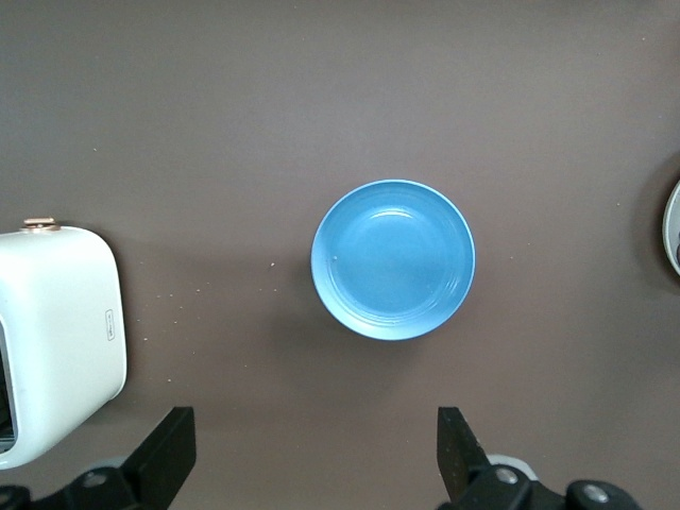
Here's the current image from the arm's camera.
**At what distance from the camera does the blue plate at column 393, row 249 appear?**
51.4 centimeters.

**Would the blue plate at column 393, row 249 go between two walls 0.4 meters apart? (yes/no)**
Yes

